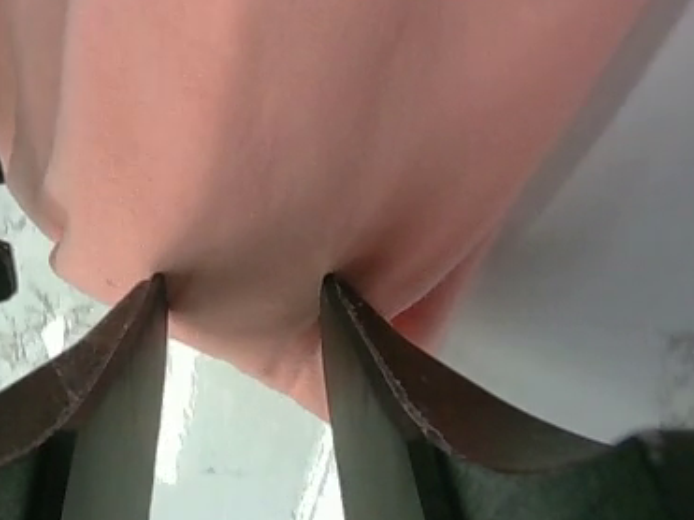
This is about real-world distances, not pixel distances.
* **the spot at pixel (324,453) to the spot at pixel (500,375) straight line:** 5.2 centimetres
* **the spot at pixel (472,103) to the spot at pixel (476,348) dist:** 4.8 centimetres
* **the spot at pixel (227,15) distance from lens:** 12.9 centimetres
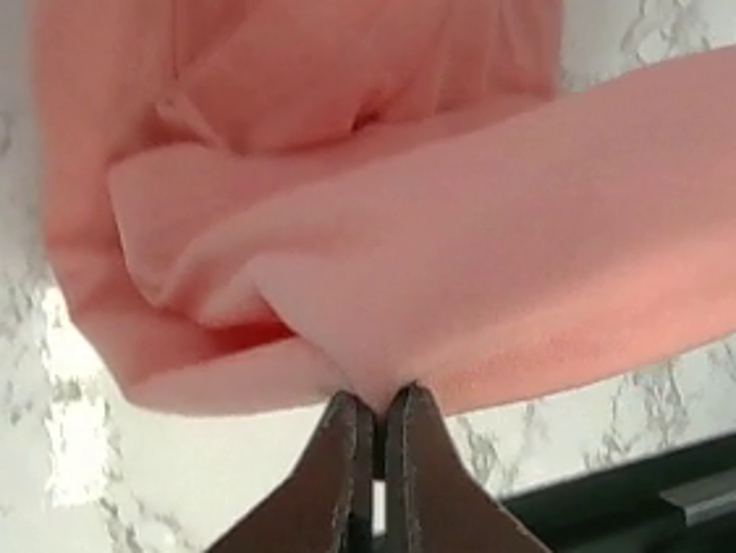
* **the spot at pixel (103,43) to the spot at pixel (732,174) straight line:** 17.5 centimetres
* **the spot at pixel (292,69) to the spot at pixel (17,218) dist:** 9.2 centimetres
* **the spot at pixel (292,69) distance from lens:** 31.1 centimetres
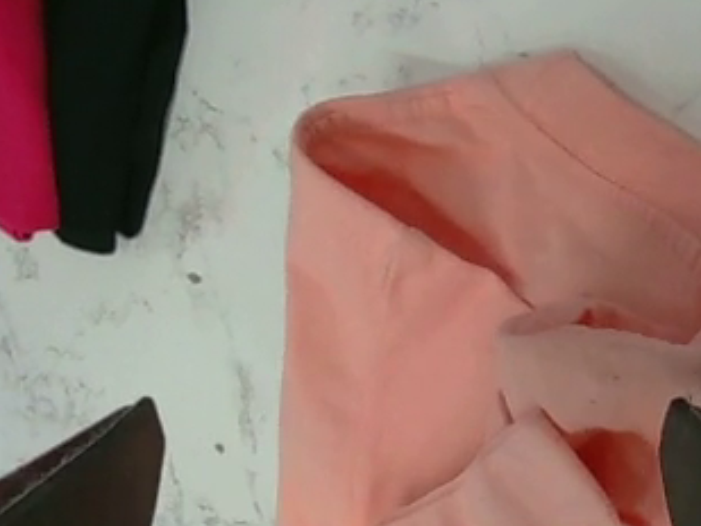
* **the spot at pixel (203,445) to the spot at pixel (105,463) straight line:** 30.8 centimetres
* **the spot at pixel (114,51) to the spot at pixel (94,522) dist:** 33.4 centimetres
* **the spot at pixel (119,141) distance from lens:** 44.0 centimetres
